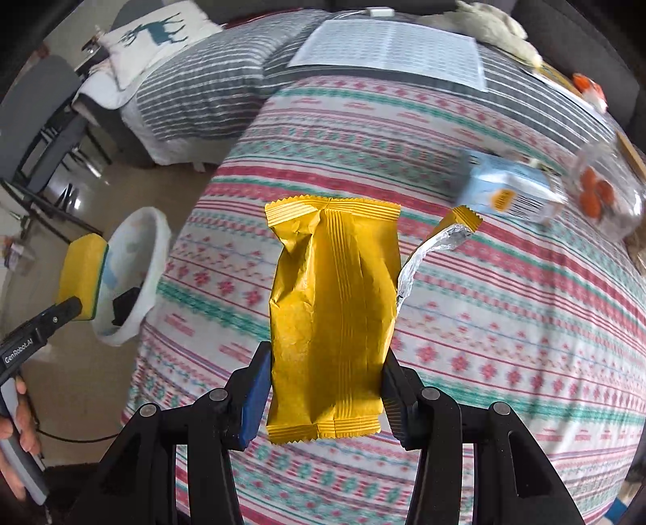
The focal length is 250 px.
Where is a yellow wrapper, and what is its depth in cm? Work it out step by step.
Pixel: (333, 310)
Endpoints: (270, 319), (395, 318)
Span in pixels = sqrt((395 - 270)**2 + (319 - 318)**2) = 125 px
Real span ~ 5.2 cm
Distance from the camera = focal length * real span / span in pixels = 250 * 5.2 / 125 = 10.4 cm
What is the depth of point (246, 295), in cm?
20.1
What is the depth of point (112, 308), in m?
0.278
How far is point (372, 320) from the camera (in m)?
0.099
